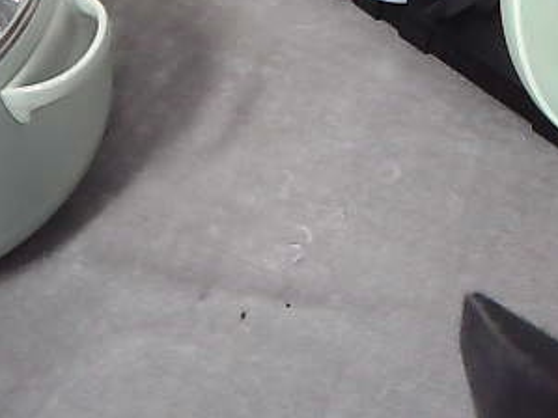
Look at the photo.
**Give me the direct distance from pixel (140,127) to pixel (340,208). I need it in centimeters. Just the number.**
14

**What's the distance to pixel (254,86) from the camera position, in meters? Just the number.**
0.53

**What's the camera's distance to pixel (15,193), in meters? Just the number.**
0.43

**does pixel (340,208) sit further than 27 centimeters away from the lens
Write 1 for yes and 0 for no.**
1

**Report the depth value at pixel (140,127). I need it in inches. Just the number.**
21

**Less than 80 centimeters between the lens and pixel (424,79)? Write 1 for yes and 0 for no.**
1

